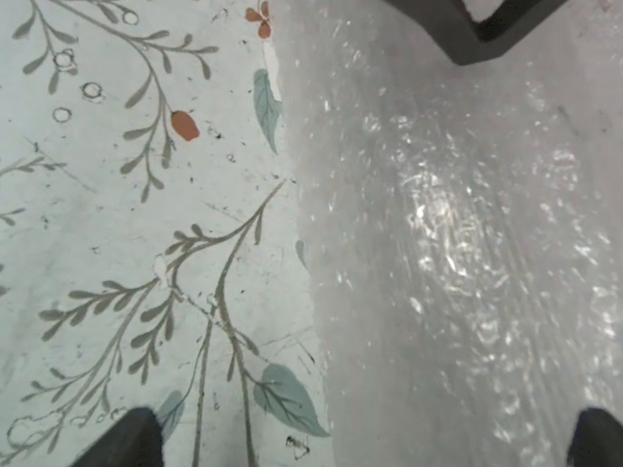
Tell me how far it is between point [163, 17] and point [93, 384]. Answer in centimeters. 11.8 centimeters
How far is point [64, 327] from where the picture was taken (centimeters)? 16.1 centimeters
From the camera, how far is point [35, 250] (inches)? 6.3 inches
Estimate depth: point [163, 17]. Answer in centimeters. 18.2 centimeters
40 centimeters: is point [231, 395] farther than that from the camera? no
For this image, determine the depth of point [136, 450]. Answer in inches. 3.8 inches
